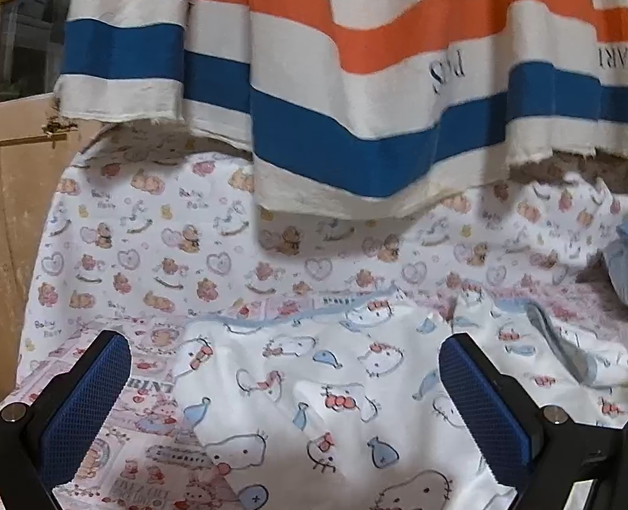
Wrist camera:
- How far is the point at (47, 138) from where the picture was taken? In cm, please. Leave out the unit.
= 55.6
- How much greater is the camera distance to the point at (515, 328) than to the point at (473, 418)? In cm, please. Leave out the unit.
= 26.0
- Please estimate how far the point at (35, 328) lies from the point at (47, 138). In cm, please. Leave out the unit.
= 40.5
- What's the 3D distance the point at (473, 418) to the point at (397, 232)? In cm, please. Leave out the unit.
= 38.5
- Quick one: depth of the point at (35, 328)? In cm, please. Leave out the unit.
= 38.3
